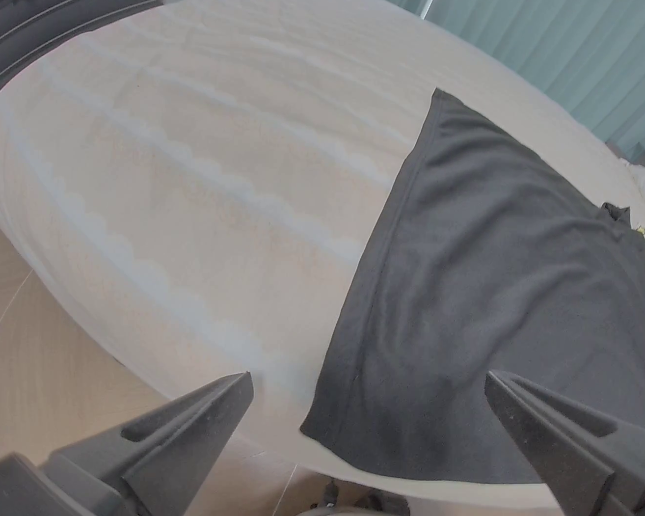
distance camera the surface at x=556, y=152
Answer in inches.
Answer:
Approx. 14 in
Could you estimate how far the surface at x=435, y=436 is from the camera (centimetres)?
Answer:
Approx. 11 cm
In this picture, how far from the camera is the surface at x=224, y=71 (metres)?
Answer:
Approx. 0.23 m
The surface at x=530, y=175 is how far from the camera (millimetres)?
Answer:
Approx. 253 mm
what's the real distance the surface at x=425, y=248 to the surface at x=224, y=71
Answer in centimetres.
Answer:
Approx. 27 cm
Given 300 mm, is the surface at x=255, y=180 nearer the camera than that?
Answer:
Yes
